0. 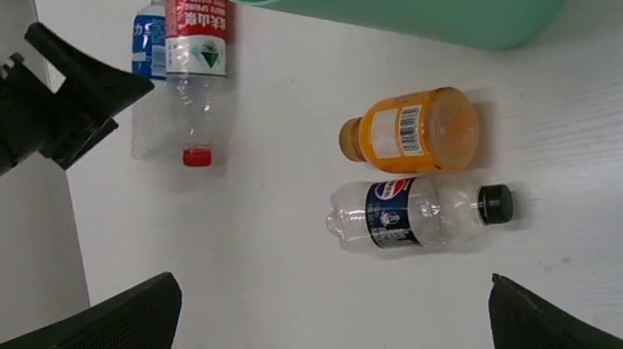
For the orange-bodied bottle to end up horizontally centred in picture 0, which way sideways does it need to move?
left

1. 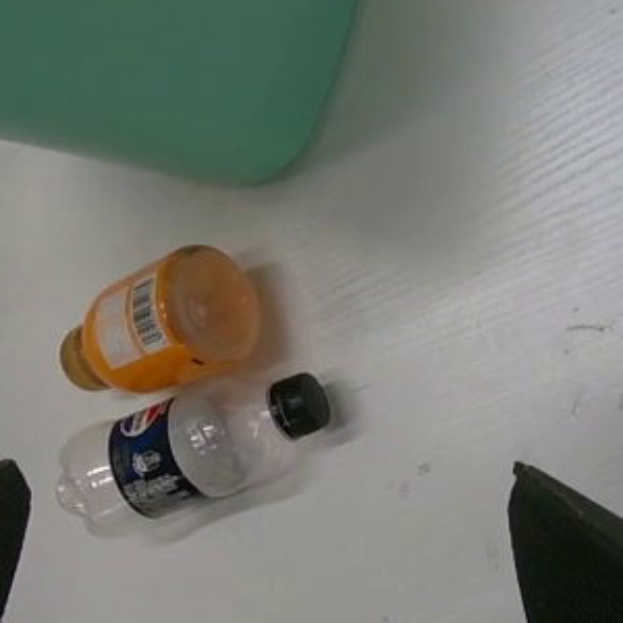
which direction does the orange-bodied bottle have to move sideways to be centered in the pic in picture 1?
right

